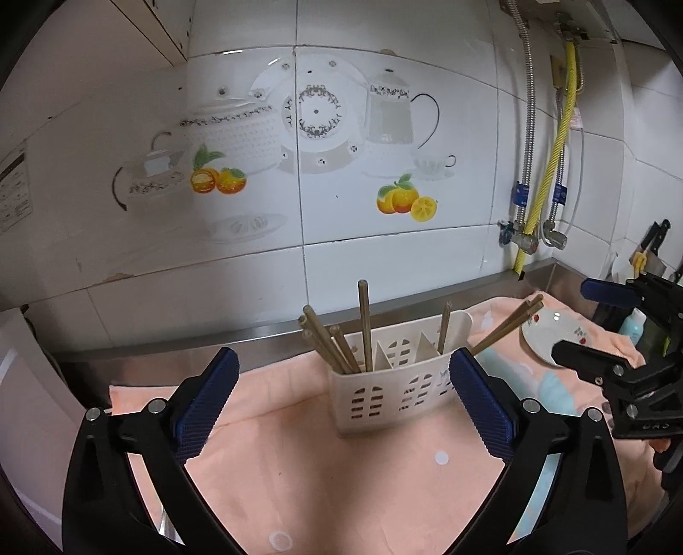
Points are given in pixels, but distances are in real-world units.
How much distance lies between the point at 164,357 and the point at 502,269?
632mm

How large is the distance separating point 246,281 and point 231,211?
9.2 centimetres

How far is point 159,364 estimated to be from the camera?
0.972ft

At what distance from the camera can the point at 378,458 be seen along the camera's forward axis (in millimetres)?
280

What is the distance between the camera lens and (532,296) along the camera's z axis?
1.646 feet

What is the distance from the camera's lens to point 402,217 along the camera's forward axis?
0.35 m

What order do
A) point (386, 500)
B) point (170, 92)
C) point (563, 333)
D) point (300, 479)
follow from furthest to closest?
1. point (563, 333)
2. point (300, 479)
3. point (386, 500)
4. point (170, 92)

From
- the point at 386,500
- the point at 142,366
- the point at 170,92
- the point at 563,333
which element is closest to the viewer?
the point at 170,92

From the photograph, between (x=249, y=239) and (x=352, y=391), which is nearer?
(x=352, y=391)

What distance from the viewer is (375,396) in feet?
0.89

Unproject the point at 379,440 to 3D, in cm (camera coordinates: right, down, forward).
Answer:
(4.9, 22.3, 30.4)

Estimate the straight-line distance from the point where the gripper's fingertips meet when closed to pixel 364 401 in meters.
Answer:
0.18

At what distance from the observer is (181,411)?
0.06m

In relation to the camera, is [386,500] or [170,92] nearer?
[170,92]

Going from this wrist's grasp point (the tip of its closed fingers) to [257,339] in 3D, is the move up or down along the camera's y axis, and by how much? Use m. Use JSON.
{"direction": "down", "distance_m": 0.049}

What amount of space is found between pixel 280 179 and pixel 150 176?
0.16m

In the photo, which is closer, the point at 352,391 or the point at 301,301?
the point at 352,391

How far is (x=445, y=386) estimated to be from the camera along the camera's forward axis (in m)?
0.31

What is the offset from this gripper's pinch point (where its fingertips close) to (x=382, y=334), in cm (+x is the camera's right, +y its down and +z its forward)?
(4.7, 3.6, 18.1)

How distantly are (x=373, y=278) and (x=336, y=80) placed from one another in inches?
10.75

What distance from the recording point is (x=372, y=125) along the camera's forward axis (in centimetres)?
28.3

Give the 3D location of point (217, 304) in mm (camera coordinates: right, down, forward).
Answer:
(-168, 38, 320)

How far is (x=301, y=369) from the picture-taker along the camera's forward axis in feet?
1.16

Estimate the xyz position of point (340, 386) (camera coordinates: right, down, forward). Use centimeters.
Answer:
(-0.3, 11.3, 25.3)

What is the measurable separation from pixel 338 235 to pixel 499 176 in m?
0.31

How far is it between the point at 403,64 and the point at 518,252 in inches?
17.38

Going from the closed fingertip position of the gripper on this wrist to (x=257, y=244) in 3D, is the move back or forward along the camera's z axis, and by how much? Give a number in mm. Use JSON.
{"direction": "forward", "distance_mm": 175}
